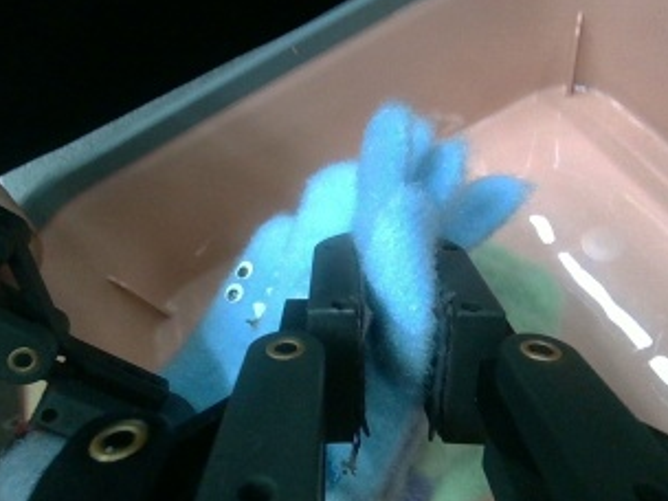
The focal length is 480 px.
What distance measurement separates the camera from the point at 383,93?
20.3cm

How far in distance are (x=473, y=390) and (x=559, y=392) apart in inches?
0.69

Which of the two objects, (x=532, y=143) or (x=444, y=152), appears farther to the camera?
(x=532, y=143)

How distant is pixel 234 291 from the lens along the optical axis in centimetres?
11.5

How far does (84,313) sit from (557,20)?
0.235 meters

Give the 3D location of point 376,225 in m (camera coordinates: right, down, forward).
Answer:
(0.008, -0.005, 0.090)

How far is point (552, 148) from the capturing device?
0.218 m

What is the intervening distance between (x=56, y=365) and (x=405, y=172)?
7.9 centimetres

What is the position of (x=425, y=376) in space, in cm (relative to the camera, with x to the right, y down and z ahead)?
(1.5, 2.1, 8.0)

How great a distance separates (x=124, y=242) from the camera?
206 millimetres

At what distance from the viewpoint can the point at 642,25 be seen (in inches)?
7.22

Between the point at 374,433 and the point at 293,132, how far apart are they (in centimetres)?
14.9

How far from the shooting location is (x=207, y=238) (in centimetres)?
22.5

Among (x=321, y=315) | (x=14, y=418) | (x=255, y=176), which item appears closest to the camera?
(x=321, y=315)

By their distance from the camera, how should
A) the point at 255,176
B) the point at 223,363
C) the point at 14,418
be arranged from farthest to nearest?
1. the point at 255,176
2. the point at 14,418
3. the point at 223,363

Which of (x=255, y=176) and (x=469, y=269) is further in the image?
(x=255, y=176)

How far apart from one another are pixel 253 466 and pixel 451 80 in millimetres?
198

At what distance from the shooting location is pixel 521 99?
235 millimetres

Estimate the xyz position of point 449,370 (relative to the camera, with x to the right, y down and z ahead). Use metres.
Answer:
(0.019, 0.019, 0.077)

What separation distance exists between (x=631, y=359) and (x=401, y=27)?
0.491 feet

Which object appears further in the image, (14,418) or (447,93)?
(447,93)

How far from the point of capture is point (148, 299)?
22.8cm

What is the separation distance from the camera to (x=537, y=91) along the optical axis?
234mm
